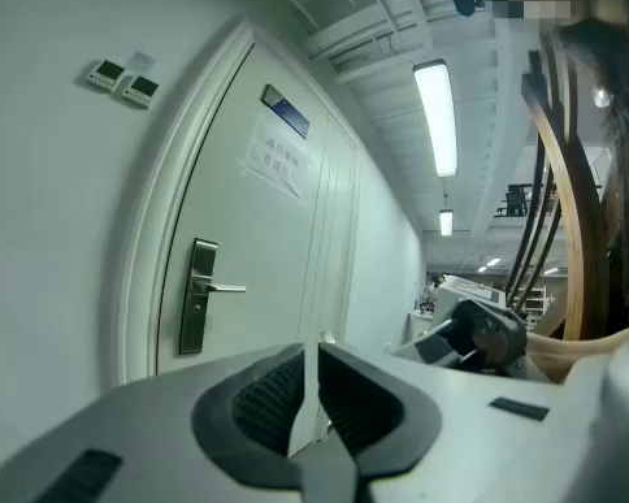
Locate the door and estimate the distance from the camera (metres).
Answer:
(261, 243), 0.708 metres

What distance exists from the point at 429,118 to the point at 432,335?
161.2 cm

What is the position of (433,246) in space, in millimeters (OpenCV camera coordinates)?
(2760, -117, 4173)

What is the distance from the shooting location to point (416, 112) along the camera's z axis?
1.435 m

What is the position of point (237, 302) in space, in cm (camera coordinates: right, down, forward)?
(-26.1, 17.3, 62.7)

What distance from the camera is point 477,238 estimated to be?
3.573m

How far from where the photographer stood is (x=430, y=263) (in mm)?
4404

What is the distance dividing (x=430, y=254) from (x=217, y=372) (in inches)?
200.22

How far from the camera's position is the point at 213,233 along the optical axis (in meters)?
0.557

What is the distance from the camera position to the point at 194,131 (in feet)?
1.538

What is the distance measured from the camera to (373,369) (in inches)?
2.93

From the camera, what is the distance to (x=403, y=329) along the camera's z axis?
2.836 m

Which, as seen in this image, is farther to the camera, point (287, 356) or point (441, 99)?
point (441, 99)

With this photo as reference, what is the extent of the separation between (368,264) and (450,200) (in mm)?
2381

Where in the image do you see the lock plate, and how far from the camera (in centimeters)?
(198, 299), 50.6 centimeters

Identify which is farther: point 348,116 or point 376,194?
point 376,194

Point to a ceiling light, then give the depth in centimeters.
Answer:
(437, 116), 109.6 centimeters

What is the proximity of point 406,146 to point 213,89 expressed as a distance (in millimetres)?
2047

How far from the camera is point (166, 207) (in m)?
0.434
